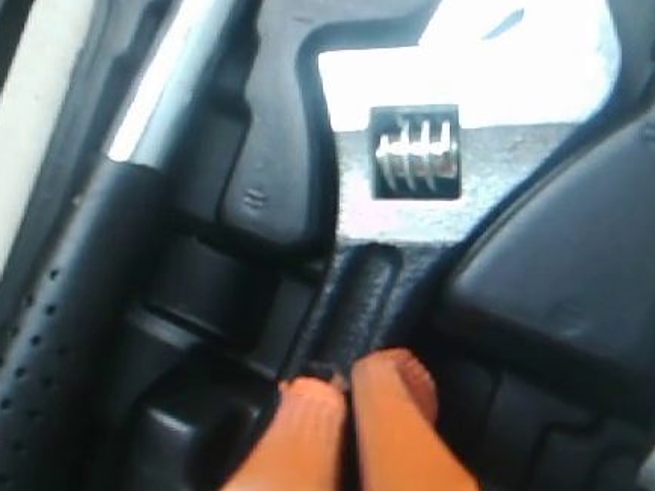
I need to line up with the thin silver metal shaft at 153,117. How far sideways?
36 millimeters left, more or less.
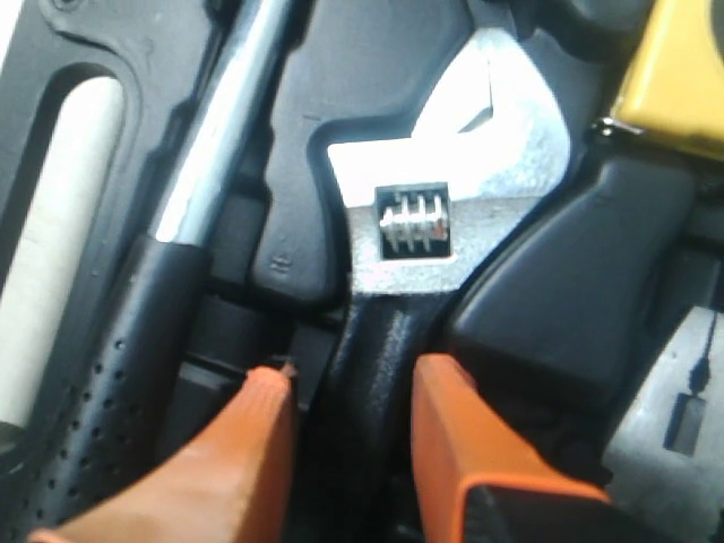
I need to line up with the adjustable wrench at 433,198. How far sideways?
17 millimeters right, more or less.
